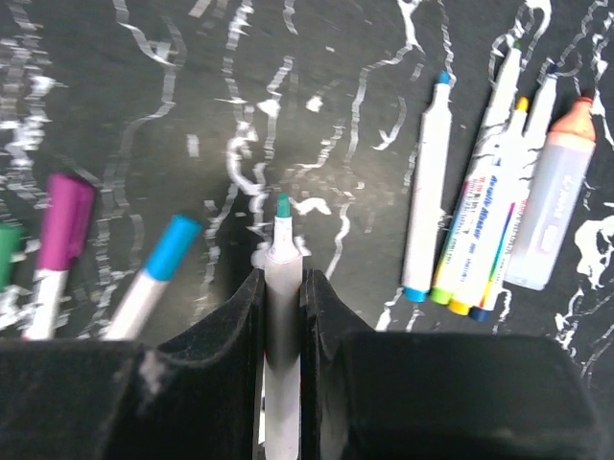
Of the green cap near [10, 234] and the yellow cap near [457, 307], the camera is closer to the green cap.
